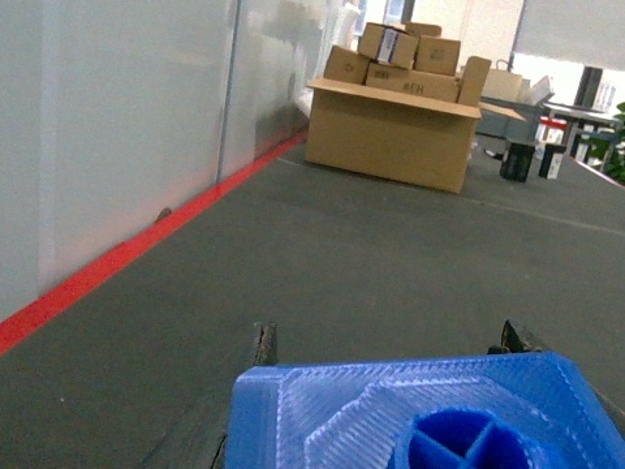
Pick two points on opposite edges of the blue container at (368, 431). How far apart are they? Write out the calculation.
Physical size ≈ 4.8 cm
Edges: (228, 431), (616, 431)
Size in pixels = 616 - 228 = 388 px
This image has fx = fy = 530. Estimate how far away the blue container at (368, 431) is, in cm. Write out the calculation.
Depth = focal length * physical size / size in pixels = 530 * 4.8 / 388 = 6.6 cm
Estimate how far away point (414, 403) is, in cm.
7.0
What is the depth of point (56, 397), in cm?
46.6
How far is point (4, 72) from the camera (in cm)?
53.3
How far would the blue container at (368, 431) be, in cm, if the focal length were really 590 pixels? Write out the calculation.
Depth = focal length * physical size / size in pixels = 590 * 4.8 / 388 = 7.3 cm
